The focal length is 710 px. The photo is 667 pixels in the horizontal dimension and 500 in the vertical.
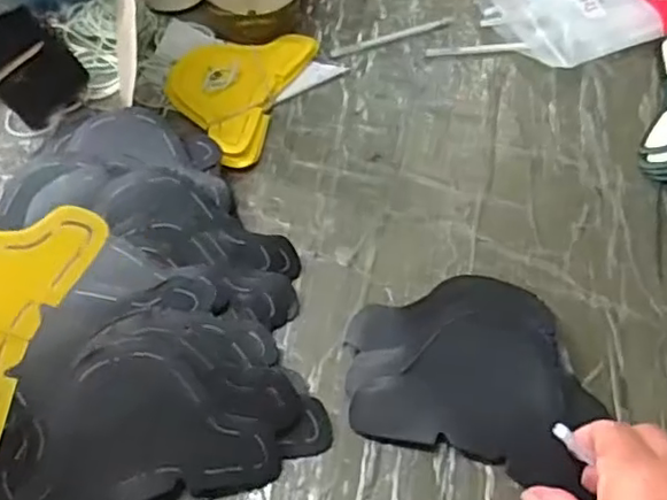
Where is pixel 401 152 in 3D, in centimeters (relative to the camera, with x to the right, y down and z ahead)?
(4.9, -7.1, 50.8)

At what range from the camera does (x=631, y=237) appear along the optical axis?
47.3cm

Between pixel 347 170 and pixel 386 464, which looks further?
pixel 347 170

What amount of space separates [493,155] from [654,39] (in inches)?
7.48

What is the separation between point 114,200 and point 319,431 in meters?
0.18

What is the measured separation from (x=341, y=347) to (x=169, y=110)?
0.23m

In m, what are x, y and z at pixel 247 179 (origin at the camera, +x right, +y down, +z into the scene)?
(-0.061, -0.050, 0.495)

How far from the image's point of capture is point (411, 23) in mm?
586

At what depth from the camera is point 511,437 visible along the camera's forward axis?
0.39 metres

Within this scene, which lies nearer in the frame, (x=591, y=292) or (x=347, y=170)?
(x=591, y=292)

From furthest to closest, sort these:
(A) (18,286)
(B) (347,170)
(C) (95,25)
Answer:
1. (C) (95,25)
2. (B) (347,170)
3. (A) (18,286)

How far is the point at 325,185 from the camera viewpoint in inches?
19.34

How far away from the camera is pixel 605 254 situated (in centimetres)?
46.6

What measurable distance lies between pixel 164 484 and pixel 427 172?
0.27 m

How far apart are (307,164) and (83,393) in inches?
8.61

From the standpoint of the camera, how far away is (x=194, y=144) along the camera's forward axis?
478 millimetres

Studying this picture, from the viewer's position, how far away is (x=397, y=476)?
1.266 feet

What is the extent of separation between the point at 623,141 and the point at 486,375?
0.23 m

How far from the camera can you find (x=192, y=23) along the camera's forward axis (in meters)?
0.57

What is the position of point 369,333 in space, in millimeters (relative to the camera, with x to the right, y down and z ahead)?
(21, 49, 421)

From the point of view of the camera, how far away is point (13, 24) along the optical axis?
465 millimetres

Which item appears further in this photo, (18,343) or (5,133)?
(5,133)

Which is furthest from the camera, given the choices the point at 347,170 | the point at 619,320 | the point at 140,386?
the point at 347,170
